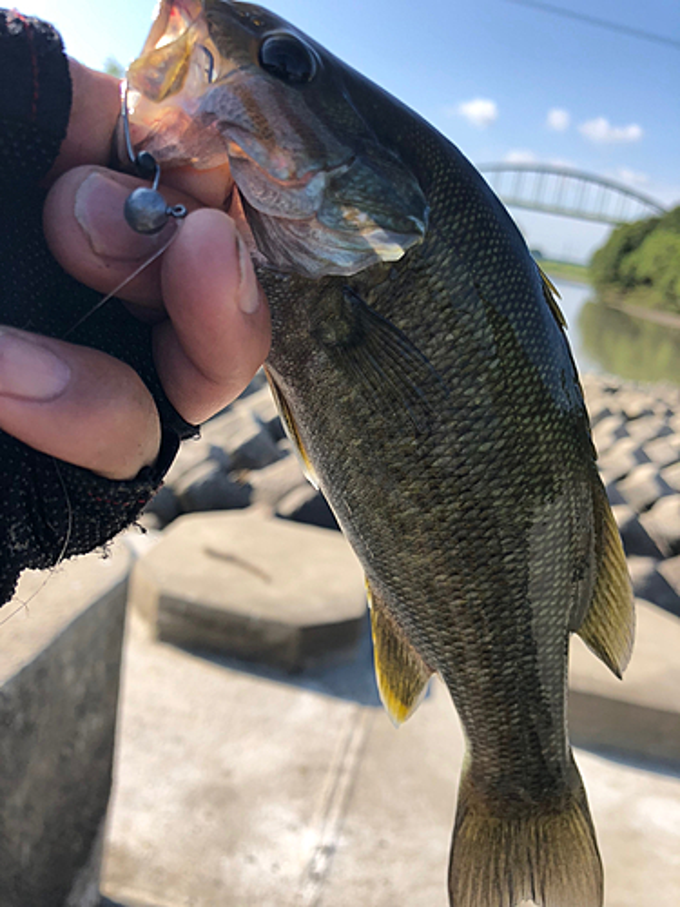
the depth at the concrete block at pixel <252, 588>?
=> From the viewpoint of this photo, the concrete block at pixel <252, 588> is 1.56 meters away.
